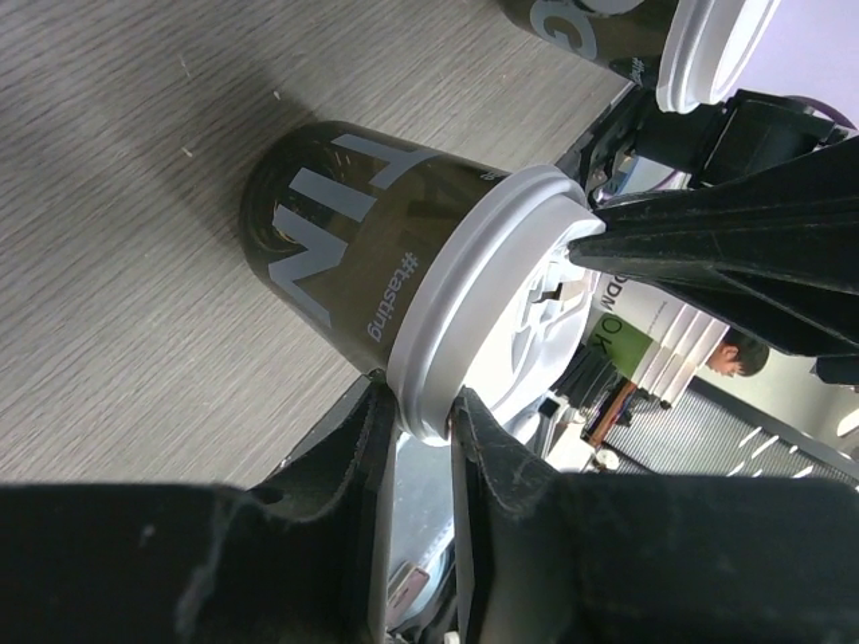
1. The black cup seen at <350, 207> — how far ahead of the fingertips along the approach axis?
3.5 centimetres
2. aim check on the black cup seen at <350, 207>, tolerance 2 centimetres
no
3. With respect to the gripper, is the white lid seen at <473, 314> located on the left or on the right?
right
